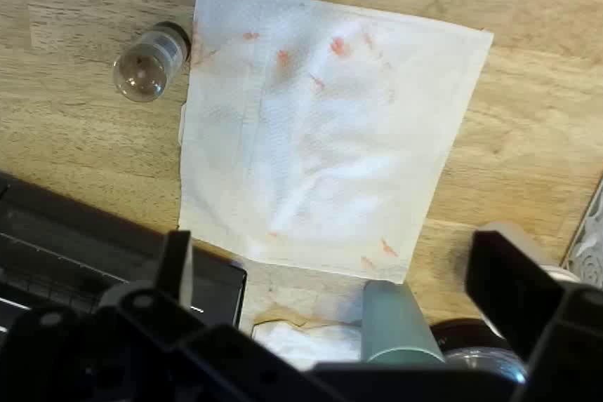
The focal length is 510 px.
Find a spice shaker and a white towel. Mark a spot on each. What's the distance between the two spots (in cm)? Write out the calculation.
Spice shaker: at (149, 62), depth ≈ 40.7 cm
White towel: at (330, 88), depth ≈ 50.4 cm
Gap across the image ≈ 16.1 cm
Depth gap = 50.4 - 40.7 = 9.7 cm
Straight-line distance = √(gap across the image² + depth gap²) = √(16.1² + 9.7²) = 18.8 cm
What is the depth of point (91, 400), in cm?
11.3
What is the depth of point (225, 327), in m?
0.098
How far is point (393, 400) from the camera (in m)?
0.088
